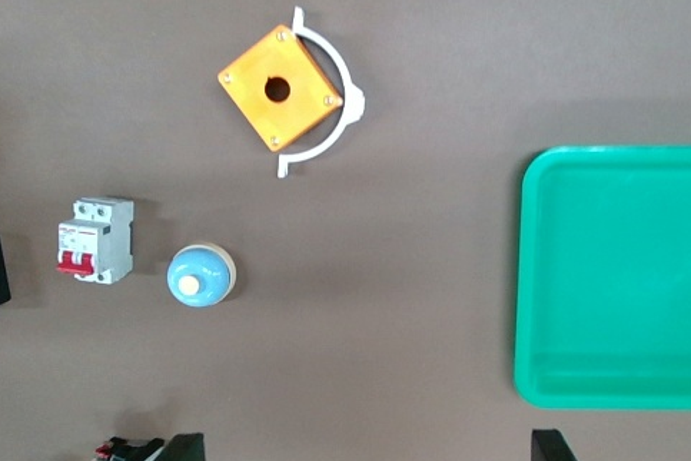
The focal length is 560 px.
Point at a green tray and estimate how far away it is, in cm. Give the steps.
Pixel: (690, 277)
Opposite edges: (687, 148), (687, 408)
Size in pixels = 408 - 148 = 260 px
Physical size: about 26.1 cm
Distance = focal length * physical size / size in pixels = 560 * 26.1 / 260 = 56.2 cm
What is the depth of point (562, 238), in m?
0.545
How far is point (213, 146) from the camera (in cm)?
53.6
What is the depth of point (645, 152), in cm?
50.5
